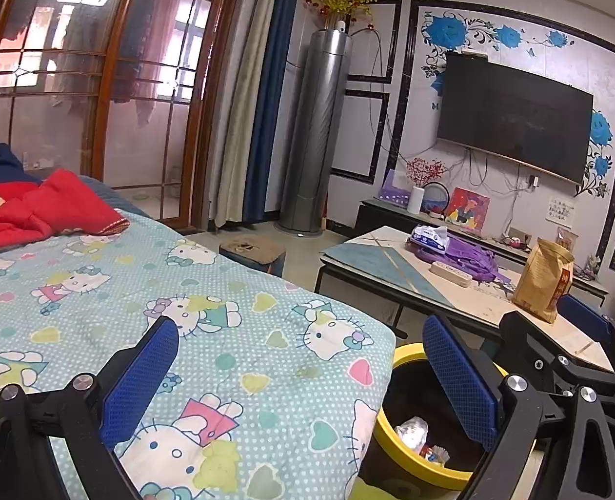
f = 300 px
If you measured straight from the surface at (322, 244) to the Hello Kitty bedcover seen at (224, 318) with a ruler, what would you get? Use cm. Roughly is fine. 210
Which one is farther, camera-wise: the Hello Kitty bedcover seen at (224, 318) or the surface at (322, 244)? surface at (322, 244)
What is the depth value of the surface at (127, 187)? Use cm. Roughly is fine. 173
